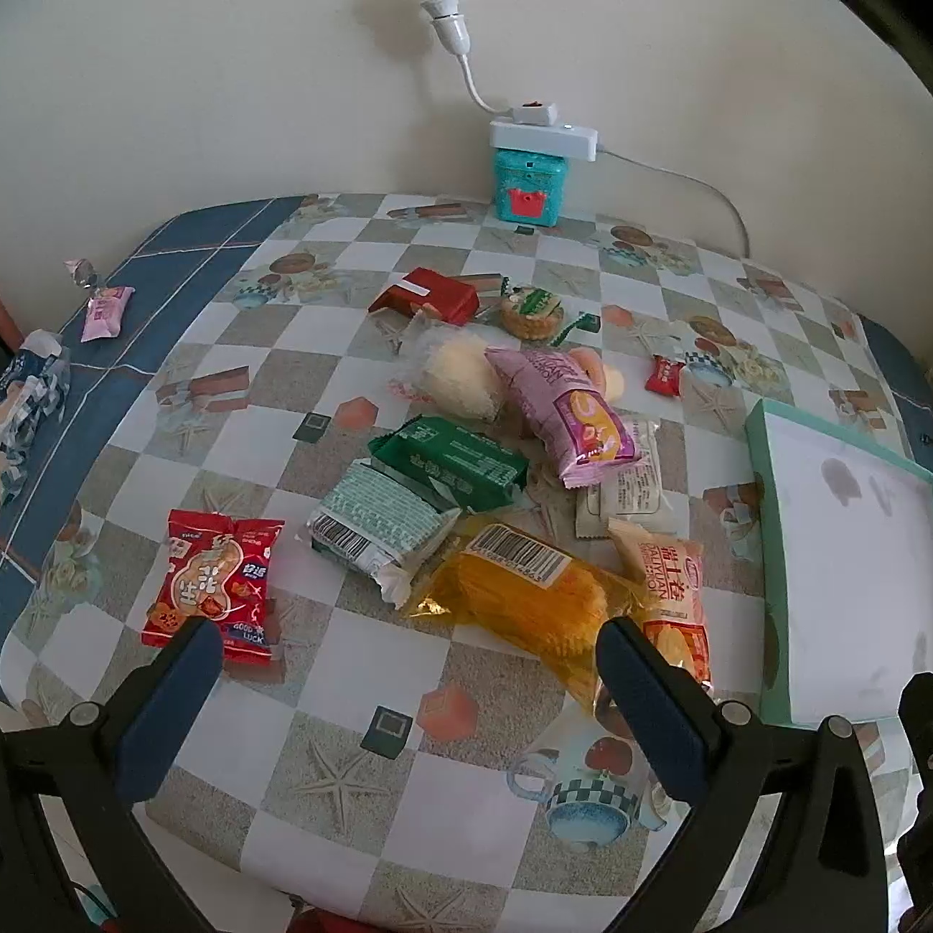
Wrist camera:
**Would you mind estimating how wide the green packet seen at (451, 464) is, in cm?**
about 4.7 cm

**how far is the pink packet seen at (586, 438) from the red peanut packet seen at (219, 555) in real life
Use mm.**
about 196 mm

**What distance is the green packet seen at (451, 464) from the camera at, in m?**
about 0.229 m

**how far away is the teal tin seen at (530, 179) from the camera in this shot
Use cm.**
about 36.6 cm

